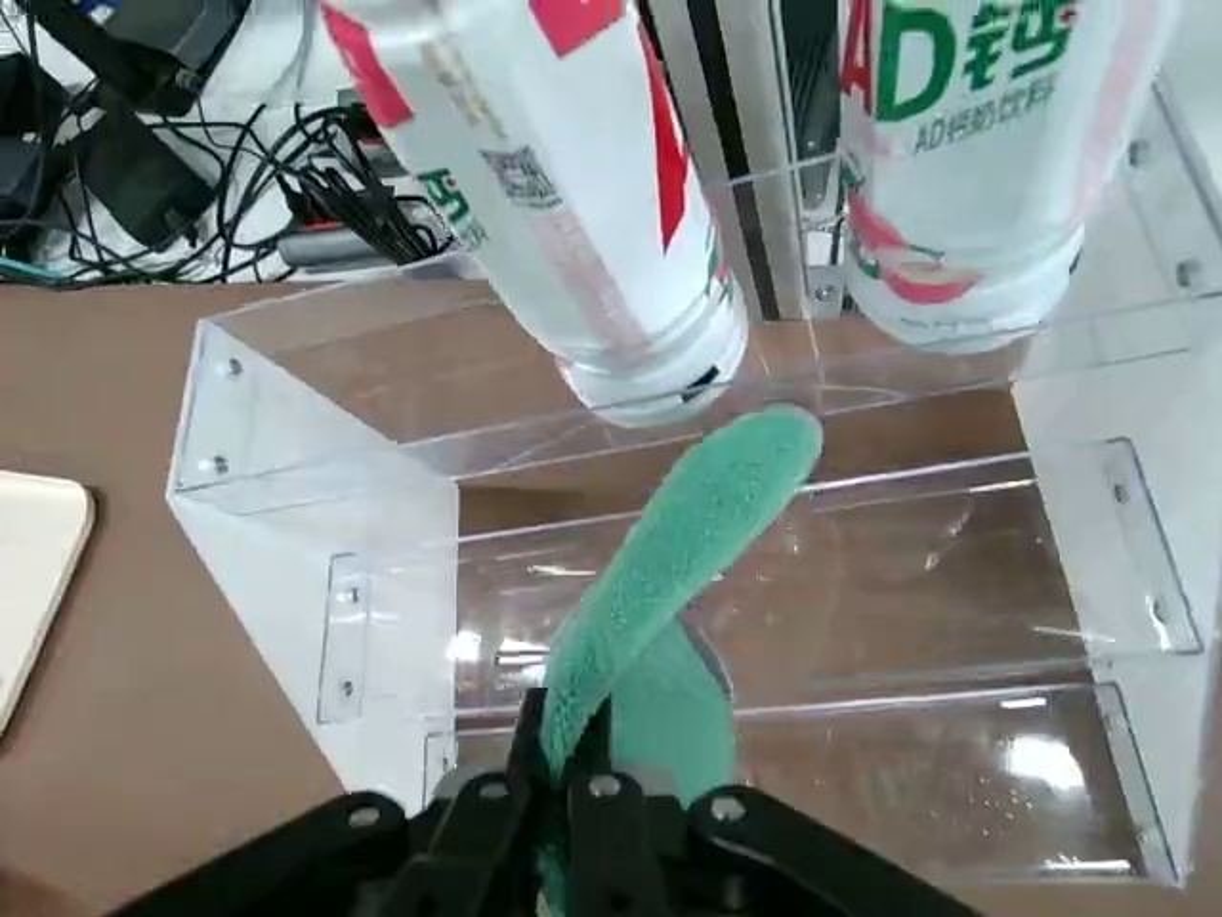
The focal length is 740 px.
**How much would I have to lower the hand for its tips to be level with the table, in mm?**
260 mm

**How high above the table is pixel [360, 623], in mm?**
104 mm

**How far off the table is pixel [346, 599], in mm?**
115 mm

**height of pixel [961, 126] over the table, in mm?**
286 mm

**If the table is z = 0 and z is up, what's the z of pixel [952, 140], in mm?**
281 mm

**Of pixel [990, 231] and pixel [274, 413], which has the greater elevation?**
Pixel [990, 231]

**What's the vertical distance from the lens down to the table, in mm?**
414 mm

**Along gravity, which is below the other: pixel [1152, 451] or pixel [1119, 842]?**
Pixel [1119, 842]

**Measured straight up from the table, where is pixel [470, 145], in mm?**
320 mm

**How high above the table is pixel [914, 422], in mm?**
0 mm

